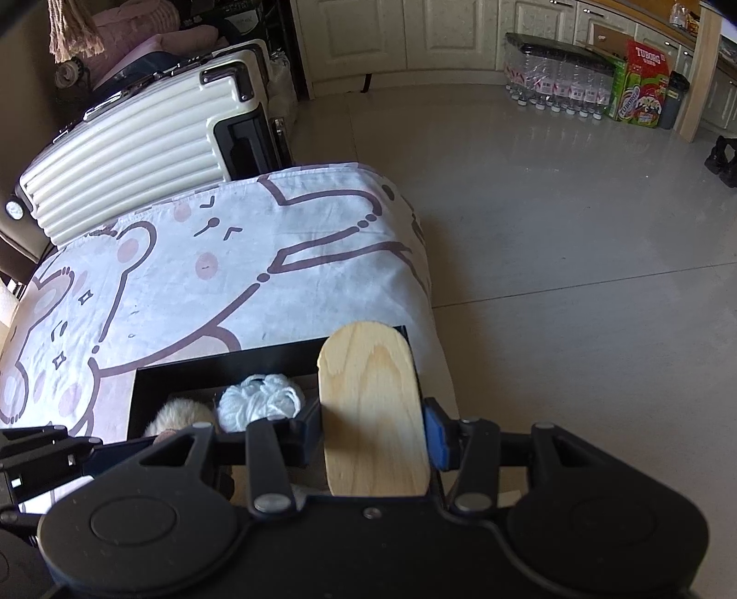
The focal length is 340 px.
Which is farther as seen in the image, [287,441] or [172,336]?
[172,336]

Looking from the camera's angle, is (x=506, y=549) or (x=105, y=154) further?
(x=105, y=154)

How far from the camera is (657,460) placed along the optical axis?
0.337 metres

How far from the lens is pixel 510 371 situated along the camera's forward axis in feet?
1.425

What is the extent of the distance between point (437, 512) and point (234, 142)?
0.475 metres

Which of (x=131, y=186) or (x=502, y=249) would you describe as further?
(x=502, y=249)

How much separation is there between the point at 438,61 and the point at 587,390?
3.711ft

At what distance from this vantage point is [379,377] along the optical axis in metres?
0.131

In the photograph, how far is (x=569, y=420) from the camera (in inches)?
15.30

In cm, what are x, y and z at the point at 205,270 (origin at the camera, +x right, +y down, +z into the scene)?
(-18.8, -5.5, 33.8)

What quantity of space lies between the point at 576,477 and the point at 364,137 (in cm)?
90.9

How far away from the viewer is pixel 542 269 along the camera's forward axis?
0.524 meters

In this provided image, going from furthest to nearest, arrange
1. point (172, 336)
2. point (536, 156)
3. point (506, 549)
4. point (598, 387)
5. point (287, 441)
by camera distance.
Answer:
point (536, 156) → point (598, 387) → point (172, 336) → point (287, 441) → point (506, 549)

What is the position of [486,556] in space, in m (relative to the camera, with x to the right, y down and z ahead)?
(0.017, 0.037, 0.043)

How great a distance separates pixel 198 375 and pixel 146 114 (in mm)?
373

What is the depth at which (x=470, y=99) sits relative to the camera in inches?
36.25

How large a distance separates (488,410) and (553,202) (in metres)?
0.475

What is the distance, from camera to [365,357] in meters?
0.136

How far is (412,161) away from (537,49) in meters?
0.611

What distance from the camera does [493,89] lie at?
0.977 metres

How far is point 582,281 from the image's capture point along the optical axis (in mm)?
506

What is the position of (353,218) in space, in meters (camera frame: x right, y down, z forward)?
(-0.026, -0.111, 0.360)

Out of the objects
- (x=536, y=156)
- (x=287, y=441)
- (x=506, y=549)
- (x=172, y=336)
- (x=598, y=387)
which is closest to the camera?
(x=506, y=549)
